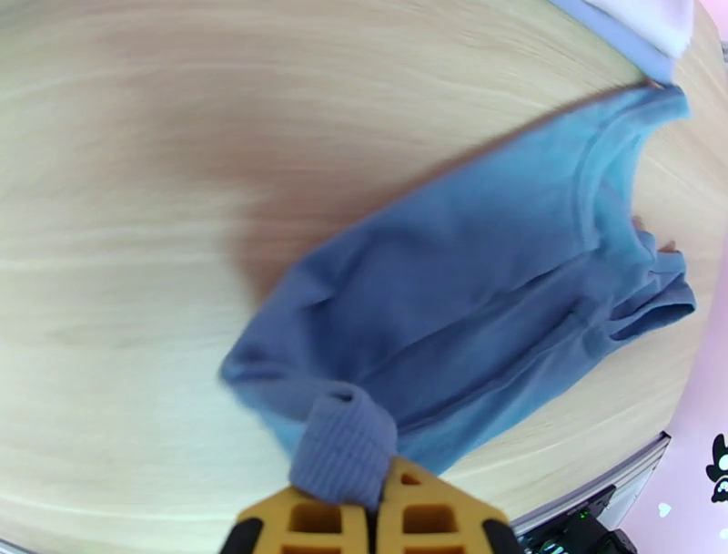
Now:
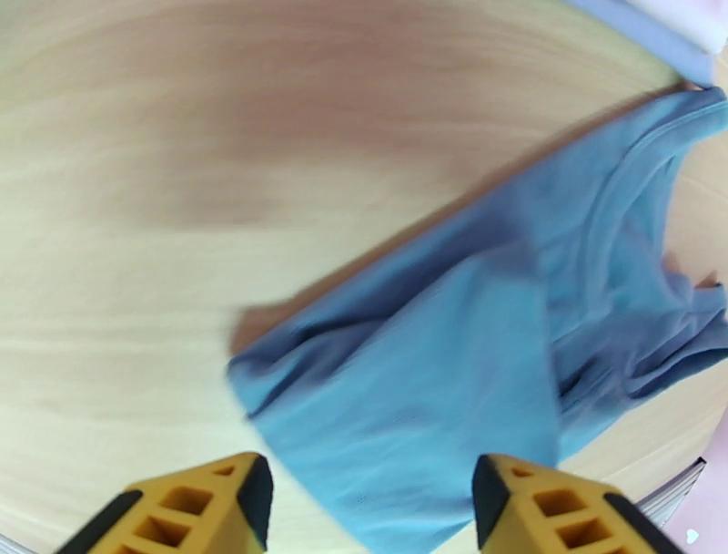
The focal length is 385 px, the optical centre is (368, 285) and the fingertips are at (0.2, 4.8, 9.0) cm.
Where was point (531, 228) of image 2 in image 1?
[535, 174]
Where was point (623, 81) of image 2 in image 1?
[601, 75]
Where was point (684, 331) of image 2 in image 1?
[651, 285]
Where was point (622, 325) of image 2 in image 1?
[601, 269]
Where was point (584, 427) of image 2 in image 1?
[574, 363]
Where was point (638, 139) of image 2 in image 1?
[612, 118]
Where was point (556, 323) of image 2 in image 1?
[559, 249]
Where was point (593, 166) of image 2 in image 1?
[580, 133]
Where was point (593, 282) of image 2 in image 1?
[585, 219]
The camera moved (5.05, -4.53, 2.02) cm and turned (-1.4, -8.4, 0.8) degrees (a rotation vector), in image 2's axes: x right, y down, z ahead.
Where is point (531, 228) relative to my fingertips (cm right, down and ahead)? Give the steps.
Match in image 1: (535, 174)
Lens distortion: too large to triangulate
Depth ≈ 16.0 cm
Right of the camera ≈ 7.4 cm
Down from the camera ≈ -2.6 cm
Offset = (right, down, depth) - fingertips = (7.4, -2.6, 16.0) - (0.2, 4.8, 9.0) = (7.2, -7.4, 7.0) cm
Between the fingers? no
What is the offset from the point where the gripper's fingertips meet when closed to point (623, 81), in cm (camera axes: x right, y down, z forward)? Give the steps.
Match in image 1: (601, 75)
Lens distortion: too large to triangulate
Depth ≈ 15.3 cm
Right of the camera ≈ 14.6 cm
Down from the camera ≈ -11.6 cm
Offset = (right, down, depth) - fingertips = (14.6, -11.6, 15.3) - (0.2, 4.8, 9.0) = (14.4, -16.4, 6.3) cm
Between the fingers? no
